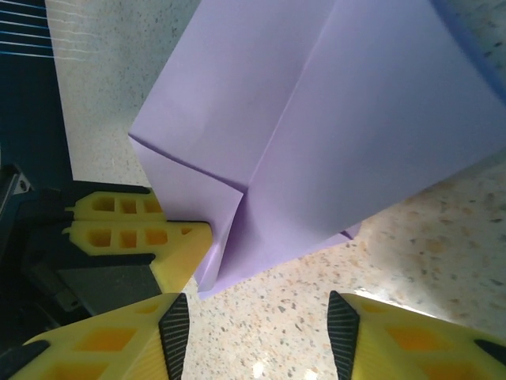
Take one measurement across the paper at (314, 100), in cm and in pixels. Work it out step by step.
Physical size ≈ 11.7 cm
Edges: (148, 177), (463, 33)
Apparent size = √((463 − 148)² + (177 − 33)²) = 346 px
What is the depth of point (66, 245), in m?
0.12
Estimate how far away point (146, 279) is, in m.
0.13
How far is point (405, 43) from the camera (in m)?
0.09
